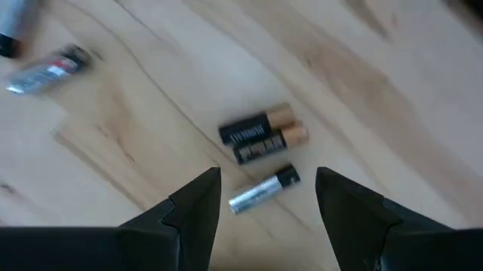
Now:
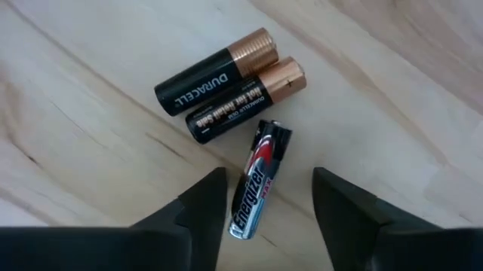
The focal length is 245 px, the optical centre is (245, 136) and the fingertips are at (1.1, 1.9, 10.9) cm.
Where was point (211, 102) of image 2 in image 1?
[250, 141]
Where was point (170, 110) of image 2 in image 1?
[224, 142]
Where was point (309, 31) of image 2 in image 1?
[315, 107]
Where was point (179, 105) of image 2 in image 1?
[231, 140]
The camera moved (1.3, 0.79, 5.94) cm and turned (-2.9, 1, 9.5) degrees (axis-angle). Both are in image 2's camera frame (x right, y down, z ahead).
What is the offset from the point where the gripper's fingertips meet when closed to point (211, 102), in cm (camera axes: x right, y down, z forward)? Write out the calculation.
In image 1: (250, 141)
Lens distortion: small
Without the rotation = (250, 141) rotated by (2.9, -1, -9.5) degrees = (245, 128)
Shift in x = 245 - 211 = 34 px
Pixels from centre = 245 - 245 = 0 px
Depth = (focal length × move right - pixels from centre × move ahead) / shift = (245 × 1.3 - 0 × 5.94) / 34 = (318.5 - 0) / 34 = 318.5 / 34 = 9.4 cm
Right of the camera = (x - centre x) × depth / focal length = (211 - 245) × 9.4 / 245 = -1.3 cm
Down from the camera = (y - centre y) × depth / focal length = (102 - 136) × 9.4 / 245 = -1.3 cm
From the fingertips = (right, down, depth) - fingertips = (-1.3, -1.3, 9.4) - (1.1, 1.9, 10.9) = (-2.4, -3.2, -1.5) cm
Would closing now pinch that exact spot? no
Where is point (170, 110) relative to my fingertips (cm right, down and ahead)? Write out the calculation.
In image 1: (224, 142)
Lens distortion: small
Without the rotation = (224, 142) rotated by (2.9, -1, -9.5) degrees = (220, 133)
Shift in x = 220 - 170 = 50 px
Pixels from centre = 220 - 245 = -25 px
Depth = (focal length × move right - pixels from centre × move ahead) / shift = (245 × 1.3 - (-25) × 5.94) / 50 = (318.5 - (-148.5)) / 50 = 467 / 50 = 9.3 cm
Right of the camera = (x - centre x) × depth / focal length = (170 - 245) × 9.3 / 245 = -2.8 cm
Down from the camera = (y - centre y) × depth / focal length = (110 - 136) × 9.3 / 245 = -1.0 cm
From the fingertips = (right, down, depth) - fingertips = (-2.8, -1.0, 9.3) - (1.1, 1.9, 10.9) = (-3.9, -2.9, -1.6) cm
Would closing now pinch that exact spot? no
